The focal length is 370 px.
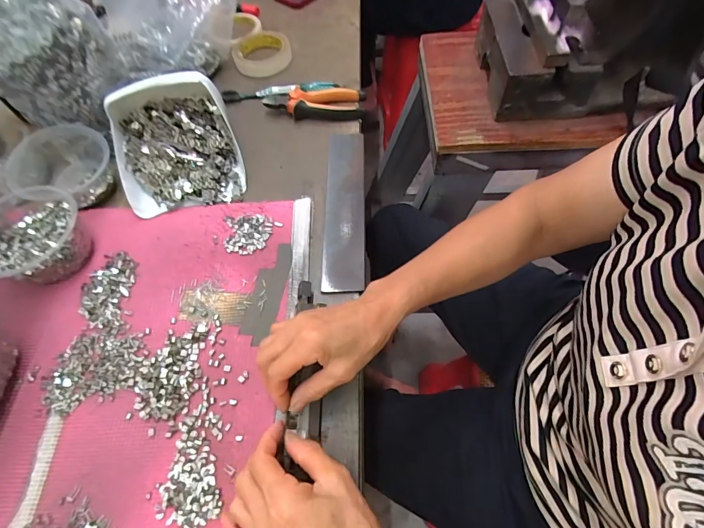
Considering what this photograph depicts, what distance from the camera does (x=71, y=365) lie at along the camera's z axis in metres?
0.379

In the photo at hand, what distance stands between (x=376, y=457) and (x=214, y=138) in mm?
507

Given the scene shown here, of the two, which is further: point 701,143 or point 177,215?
point 177,215

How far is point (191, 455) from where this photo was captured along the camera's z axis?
1.092 feet

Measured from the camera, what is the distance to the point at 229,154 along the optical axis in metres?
0.500

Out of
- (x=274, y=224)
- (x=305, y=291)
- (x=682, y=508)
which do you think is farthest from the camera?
(x=274, y=224)

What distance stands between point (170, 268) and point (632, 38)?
67.4cm

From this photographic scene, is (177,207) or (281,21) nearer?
(177,207)

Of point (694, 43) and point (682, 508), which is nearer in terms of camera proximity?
point (682, 508)

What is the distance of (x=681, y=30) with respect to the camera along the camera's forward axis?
490 millimetres

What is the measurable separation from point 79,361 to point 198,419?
15.0cm

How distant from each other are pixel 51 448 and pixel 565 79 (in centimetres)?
75.8

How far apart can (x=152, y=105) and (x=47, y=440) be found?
419mm

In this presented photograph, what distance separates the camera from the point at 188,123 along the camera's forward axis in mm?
491

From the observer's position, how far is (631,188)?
28.2 centimetres

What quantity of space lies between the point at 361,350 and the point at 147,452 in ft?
0.729

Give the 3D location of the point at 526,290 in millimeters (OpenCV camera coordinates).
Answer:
(254, 39, 533)

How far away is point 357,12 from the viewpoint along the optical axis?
0.693 meters

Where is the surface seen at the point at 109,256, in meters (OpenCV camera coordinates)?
(-0.295, -0.009, 0.446)

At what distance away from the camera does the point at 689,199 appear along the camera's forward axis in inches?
9.55

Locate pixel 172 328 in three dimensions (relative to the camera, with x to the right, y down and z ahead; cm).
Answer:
(-19.3, 6.9, 39.5)

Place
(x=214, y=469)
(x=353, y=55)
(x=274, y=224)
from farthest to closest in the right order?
(x=353, y=55) > (x=274, y=224) > (x=214, y=469)

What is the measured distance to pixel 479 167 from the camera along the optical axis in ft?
1.990
